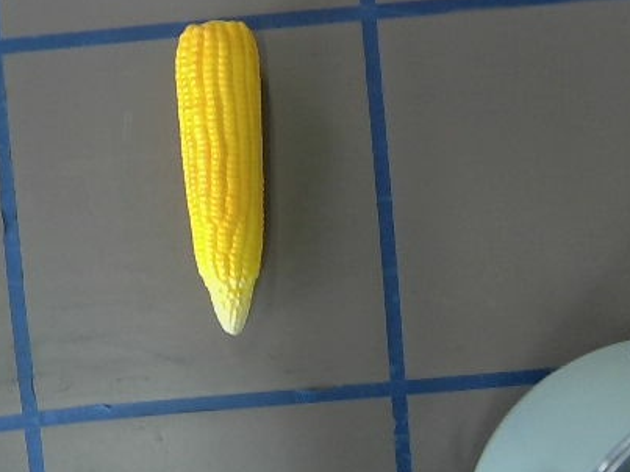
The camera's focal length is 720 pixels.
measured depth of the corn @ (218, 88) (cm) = 39.1
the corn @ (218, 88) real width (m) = 0.043
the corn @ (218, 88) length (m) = 0.171
